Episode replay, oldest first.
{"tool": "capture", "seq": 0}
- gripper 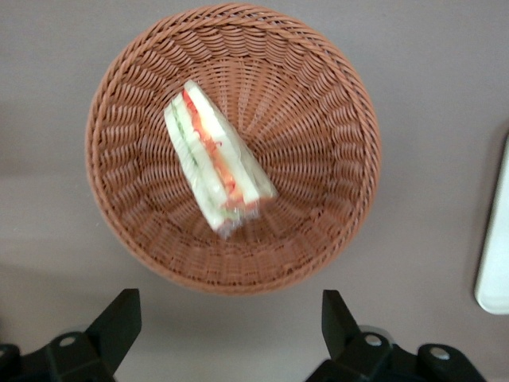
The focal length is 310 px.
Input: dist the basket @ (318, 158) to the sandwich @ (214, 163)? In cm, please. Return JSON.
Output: {"estimate_cm": 13.7}
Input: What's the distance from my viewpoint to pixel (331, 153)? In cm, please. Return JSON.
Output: {"estimate_cm": 34.2}
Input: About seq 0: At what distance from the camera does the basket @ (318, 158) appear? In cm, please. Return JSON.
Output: {"estimate_cm": 34.4}
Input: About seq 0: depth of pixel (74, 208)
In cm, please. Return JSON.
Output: {"estimate_cm": 37.8}
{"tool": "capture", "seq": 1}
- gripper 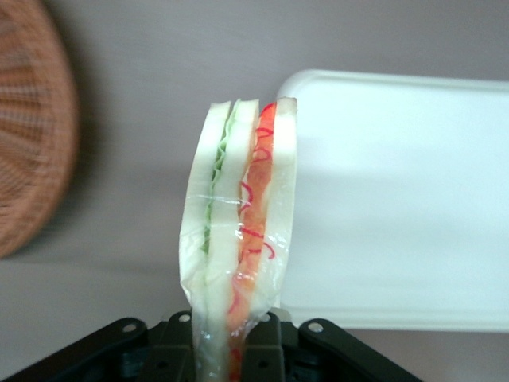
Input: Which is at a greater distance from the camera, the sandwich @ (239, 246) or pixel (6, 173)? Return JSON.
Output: {"estimate": "pixel (6, 173)"}
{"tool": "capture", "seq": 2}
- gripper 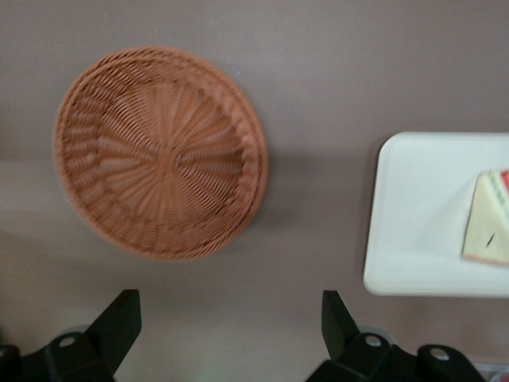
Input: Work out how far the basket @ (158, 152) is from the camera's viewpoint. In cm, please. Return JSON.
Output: {"estimate_cm": 45.4}
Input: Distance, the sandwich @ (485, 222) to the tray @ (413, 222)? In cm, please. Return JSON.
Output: {"estimate_cm": 11.2}
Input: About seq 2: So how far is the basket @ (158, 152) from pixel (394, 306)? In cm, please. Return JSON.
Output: {"estimate_cm": 47.1}
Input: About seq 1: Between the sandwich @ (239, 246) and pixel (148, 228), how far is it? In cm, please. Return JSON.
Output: {"estimate_cm": 22.3}
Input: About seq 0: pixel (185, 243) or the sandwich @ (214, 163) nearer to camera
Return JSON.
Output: {"estimate": "sandwich @ (214, 163)"}
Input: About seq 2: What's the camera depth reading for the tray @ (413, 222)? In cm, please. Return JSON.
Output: {"estimate_cm": 48.7}
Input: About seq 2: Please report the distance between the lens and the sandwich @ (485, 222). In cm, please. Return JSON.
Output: {"estimate_cm": 48.3}
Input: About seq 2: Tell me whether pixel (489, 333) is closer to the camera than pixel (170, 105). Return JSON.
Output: {"estimate": false}
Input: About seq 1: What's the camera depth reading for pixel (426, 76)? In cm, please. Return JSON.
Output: {"estimate_cm": 28.7}
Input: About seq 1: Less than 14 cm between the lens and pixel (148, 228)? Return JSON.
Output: {"estimate": false}
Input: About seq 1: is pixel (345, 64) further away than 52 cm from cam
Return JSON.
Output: {"estimate": false}
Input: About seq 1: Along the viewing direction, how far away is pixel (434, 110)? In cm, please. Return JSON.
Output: {"estimate_cm": 29.4}
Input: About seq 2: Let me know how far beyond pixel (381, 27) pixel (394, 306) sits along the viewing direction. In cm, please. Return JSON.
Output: {"estimate_cm": 12.8}
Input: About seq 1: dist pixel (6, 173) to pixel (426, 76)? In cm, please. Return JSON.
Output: {"estimate_cm": 39.9}
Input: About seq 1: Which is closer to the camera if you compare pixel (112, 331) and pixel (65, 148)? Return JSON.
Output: {"estimate": "pixel (112, 331)"}
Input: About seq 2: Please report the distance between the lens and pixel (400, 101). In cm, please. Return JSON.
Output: {"estimate_cm": 43.5}
